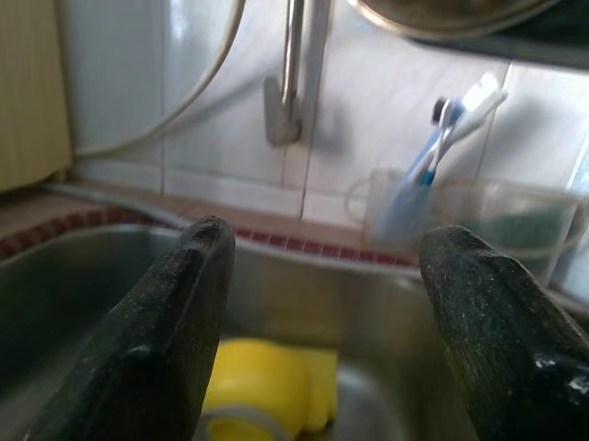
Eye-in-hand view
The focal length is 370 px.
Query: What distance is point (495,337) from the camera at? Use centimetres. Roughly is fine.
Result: roughly 6 centimetres
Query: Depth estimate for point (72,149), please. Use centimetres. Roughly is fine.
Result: roughly 49 centimetres
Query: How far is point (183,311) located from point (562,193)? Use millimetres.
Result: roughly 395 millimetres
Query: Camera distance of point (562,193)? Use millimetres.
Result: roughly 347 millimetres
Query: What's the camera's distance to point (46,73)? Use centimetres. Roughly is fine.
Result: roughly 42 centimetres
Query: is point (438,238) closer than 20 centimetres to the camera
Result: yes
